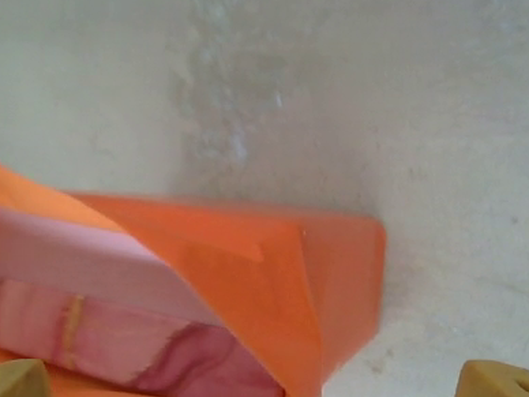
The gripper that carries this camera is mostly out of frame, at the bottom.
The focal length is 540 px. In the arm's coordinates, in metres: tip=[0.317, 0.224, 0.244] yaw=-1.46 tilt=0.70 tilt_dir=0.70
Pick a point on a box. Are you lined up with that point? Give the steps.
Box: at (109, 311)
Spot straight below the gripper: (429, 287)
Gap right in the image ~ -0.100 m
Gap up in the image ~ -0.002 m
Image right, in the arm's axes = (cos(yaw), sin(yaw)) = (cos(-1.46), sin(-1.46)) = (0.111, -0.994)
Image up, in the arm's axes = (-sin(yaw), cos(yaw)) = (0.994, 0.111)
Move = gap right * image right + gap up * image up = -0.100 * (0.111, -0.994) + (-0.002) * (0.994, 0.111) = (-0.013, 0.099) m
New position = tip + move = (0.317, 0.224) + (-0.013, 0.099) = (0.304, 0.323) m
Distance to move = sqrt((-0.013)**2 + 0.099**2) = 0.100 m
Lined up (within 0.02 m)? 0.100 >= 0.02, so no
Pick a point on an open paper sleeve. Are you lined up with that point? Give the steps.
Open paper sleeve: at (286, 270)
Spot straight below the gripper: (429, 287)
Gap right in the image ~ -0.021 m
Gap up in the image ~ 0.016 m
Image right, in the arm's axes = (cos(yaw), sin(yaw)) = (cos(-1.46), sin(-1.46)) = (0.111, -0.994)
Image up, in the arm's axes = (-sin(yaw), cos(yaw)) = (0.994, 0.111)
Move = gap right * image right + gap up * image up = -0.021 * (0.111, -0.994) + 0.016 * (0.994, 0.111) = (0.014, 0.023) m
New position = tip + move = (0.317, 0.224) + (0.014, 0.023) = (0.331, 0.247) m
Distance to move = sqrt(0.014**2 + 0.023**2) = 0.027 m
Lined up (within 0.02 m)? 0.027 >= 0.02, so no
